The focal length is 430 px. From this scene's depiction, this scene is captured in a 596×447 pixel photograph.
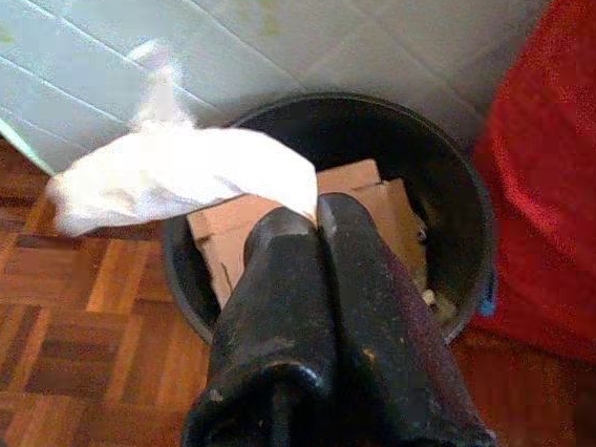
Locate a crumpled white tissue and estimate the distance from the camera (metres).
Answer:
(171, 173), 0.098 metres

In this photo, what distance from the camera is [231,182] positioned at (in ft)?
0.301

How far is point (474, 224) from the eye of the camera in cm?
38.6

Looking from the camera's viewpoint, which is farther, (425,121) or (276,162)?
(425,121)

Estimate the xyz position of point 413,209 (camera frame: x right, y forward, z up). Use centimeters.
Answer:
(13.6, 49.3, 1.6)

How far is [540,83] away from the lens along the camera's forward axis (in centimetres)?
31.1

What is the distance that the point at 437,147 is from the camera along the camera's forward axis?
42.3 cm

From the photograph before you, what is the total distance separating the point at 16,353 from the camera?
0.659 m

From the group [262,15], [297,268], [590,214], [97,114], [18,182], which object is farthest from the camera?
[18,182]

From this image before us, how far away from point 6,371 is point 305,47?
637mm

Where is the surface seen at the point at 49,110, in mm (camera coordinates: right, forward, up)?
(-337, 578, 153)

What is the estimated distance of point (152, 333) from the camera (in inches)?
25.94

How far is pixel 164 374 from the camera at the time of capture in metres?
0.626

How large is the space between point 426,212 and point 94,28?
40.9cm

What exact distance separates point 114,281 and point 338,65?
504 millimetres

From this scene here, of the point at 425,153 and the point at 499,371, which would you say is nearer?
the point at 425,153

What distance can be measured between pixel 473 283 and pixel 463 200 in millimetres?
88

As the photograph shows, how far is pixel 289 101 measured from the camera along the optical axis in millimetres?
445
